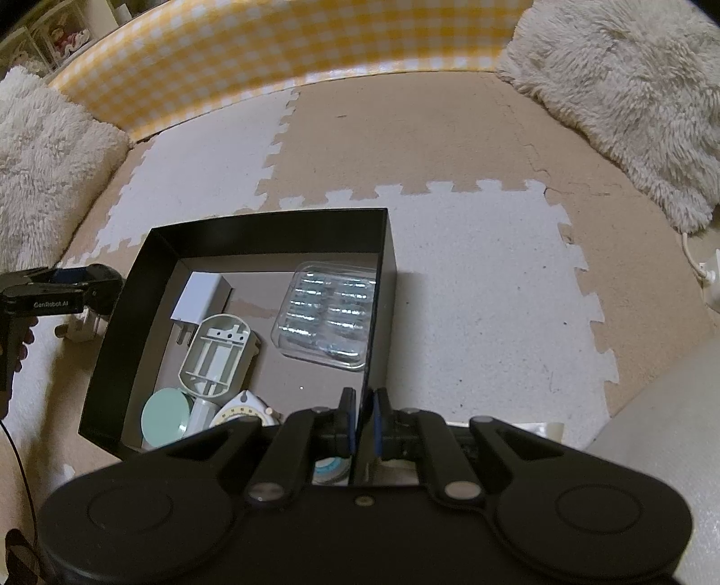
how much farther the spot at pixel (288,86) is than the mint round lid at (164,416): 243 millimeters
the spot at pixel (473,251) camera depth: 260 millimeters
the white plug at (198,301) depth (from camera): 249 millimeters
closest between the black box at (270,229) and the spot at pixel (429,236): The black box at (270,229)
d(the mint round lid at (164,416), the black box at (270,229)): 165 millimeters
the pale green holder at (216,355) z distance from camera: 232 millimeters
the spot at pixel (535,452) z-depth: 74 millimeters
